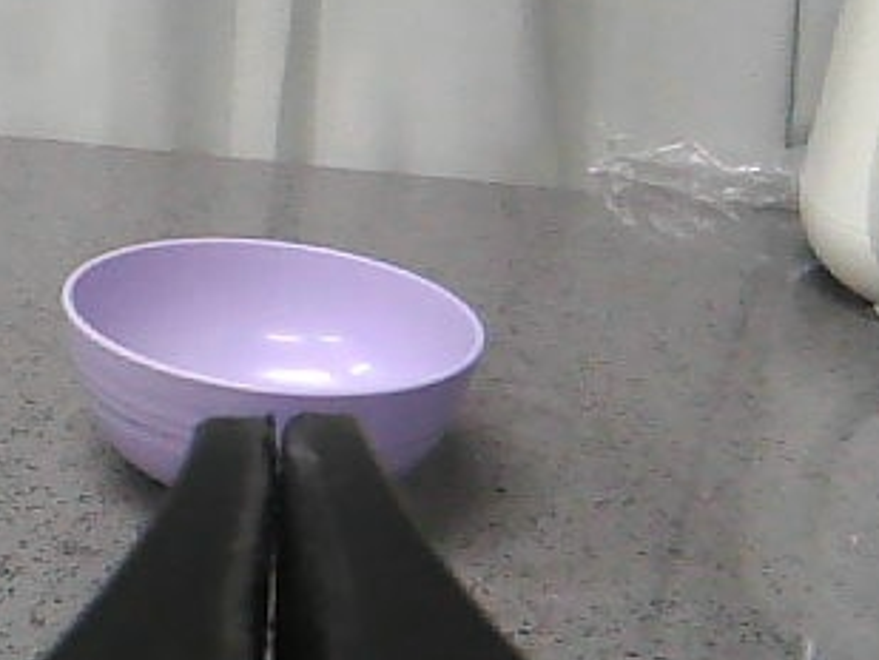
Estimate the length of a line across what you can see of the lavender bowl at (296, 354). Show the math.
Actual span ~ 12.5 cm
Edge pixels: (78, 365), (481, 346)
Span in pixels = sqrt((481 - 78)**2 + (365 - 346)**2) = 403 px
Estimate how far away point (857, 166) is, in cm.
67.6
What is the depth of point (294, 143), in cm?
88.4
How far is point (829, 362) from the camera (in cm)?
62.6
